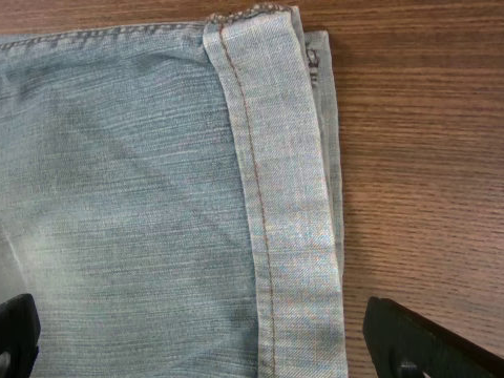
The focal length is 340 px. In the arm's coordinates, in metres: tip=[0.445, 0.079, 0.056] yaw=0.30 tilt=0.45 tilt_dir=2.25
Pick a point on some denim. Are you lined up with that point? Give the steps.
Denim: at (108, 159)
Spot straight below the gripper: (233, 262)
Offset right in the picture: about -0.063 m
Offset up in the picture: about 0.048 m
Picture right, in the arm's axes = (cos(yaw), sin(yaw)) = (cos(0.30), sin(0.30)) = (0.955, 0.296)
Picture up, in the arm's axes = (-sin(yaw), cos(yaw)) = (-0.296, 0.955)
Move = offset right * picture right + offset up * picture up = -0.063 * (0.955, 0.296) + 0.048 * (-0.296, 0.955) = (-0.074, 0.027) m
New position = tip + move = (0.445, 0.079) + (-0.074, 0.027) = (0.371, 0.106) m
Length of the move = sqrt((-0.074)^2 + 0.027^2) = 0.079 m
Lined up (within 0.02 m)? 0.079 >= 0.02, so no
